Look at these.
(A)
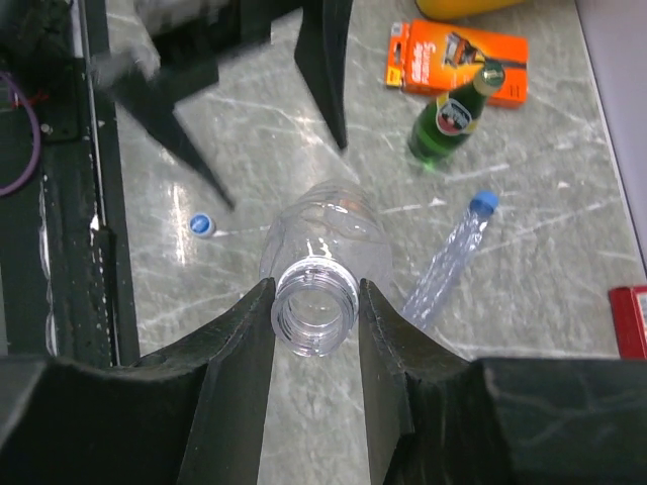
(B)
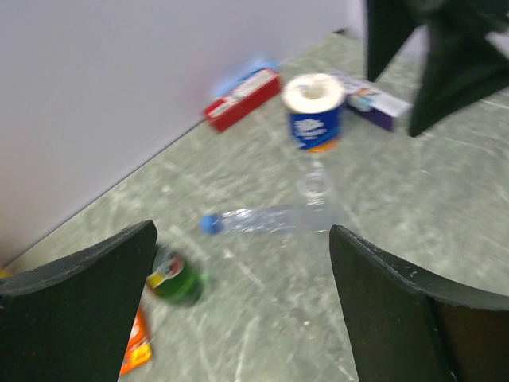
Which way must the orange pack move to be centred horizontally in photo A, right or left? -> left
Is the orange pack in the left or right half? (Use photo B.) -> left
